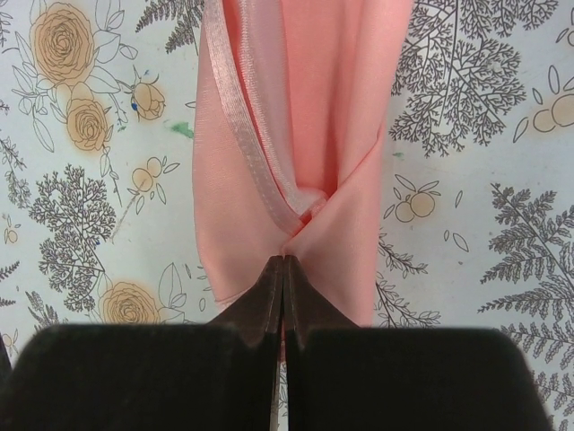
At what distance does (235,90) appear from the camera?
134mm

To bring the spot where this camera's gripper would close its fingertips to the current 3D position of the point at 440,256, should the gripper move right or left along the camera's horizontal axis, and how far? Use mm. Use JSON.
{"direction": "right", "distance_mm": 66}

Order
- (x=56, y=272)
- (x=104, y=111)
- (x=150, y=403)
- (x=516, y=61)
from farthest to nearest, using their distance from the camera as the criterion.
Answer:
1. (x=56, y=272)
2. (x=104, y=111)
3. (x=516, y=61)
4. (x=150, y=403)

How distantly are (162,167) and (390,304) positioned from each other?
127mm

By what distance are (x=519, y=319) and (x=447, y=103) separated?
93mm

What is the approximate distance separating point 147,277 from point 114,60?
0.11m

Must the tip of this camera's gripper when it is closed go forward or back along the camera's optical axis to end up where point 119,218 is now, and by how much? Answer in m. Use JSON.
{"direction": "forward", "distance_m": 0.039}

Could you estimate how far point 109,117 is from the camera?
0.18m

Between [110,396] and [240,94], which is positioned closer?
[110,396]

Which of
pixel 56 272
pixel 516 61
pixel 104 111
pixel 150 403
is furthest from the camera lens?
pixel 56 272

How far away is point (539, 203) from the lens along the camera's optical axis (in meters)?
0.14

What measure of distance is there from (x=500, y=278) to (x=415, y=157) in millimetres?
60

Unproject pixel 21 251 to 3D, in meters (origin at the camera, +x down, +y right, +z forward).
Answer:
(0.020, -0.161, 0.212)

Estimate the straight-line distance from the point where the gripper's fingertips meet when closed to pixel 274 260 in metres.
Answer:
0.01

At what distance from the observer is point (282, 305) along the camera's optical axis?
0.09m

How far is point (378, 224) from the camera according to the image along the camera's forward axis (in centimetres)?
15.0

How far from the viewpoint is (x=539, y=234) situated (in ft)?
0.45

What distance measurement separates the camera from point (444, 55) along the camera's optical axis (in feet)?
0.44

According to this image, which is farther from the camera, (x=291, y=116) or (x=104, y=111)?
(x=104, y=111)

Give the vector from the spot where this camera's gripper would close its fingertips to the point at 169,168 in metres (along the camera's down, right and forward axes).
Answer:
(-0.044, -0.057, 0.026)

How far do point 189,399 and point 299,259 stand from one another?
0.372ft

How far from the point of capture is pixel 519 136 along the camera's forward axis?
132 mm

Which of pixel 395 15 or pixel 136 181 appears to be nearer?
pixel 395 15

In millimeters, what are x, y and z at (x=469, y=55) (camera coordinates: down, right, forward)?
(-62, 69, 132)

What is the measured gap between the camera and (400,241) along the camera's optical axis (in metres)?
0.15

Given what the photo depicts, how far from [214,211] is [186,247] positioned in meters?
0.05

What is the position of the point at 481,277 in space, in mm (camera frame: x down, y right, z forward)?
(24, 80, 145)
